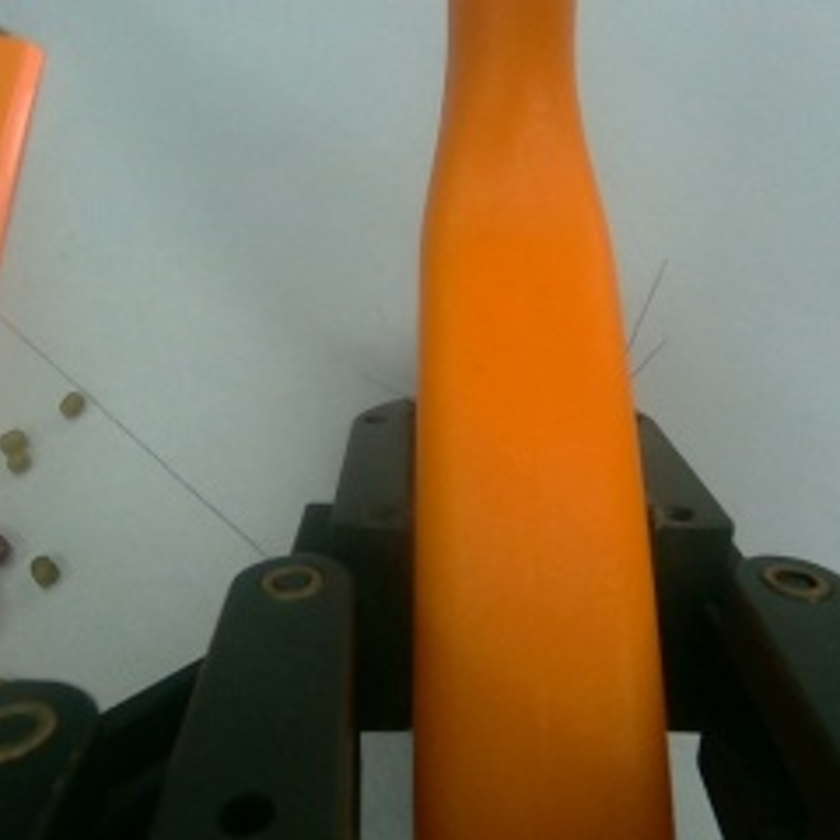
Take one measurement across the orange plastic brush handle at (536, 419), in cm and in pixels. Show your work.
Physical span ≈ 2.3 cm
Opposite edges: (418, 419), (635, 419)
Apparent span = 635 - 418 = 217 px
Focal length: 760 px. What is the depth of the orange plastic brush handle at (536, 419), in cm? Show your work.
Distance = focal length · physical span / apparent span = 760 · 2.3 / 217 = 8.1 cm
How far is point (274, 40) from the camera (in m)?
0.187
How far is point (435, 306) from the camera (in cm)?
8.6
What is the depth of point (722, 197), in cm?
17.1
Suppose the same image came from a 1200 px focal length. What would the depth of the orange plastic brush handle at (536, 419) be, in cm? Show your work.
Distance = focal length · physical span / apparent span = 1200 · 2.3 / 217 = 12.7 cm
